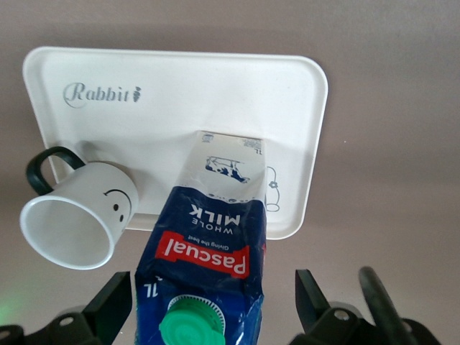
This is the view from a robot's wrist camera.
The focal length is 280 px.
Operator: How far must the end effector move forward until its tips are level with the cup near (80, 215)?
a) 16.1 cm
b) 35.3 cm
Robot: a
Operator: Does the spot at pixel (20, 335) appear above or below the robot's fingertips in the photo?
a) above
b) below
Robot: b
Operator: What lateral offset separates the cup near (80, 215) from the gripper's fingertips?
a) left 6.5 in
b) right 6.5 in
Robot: a
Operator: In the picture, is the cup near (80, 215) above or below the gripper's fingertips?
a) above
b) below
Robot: a
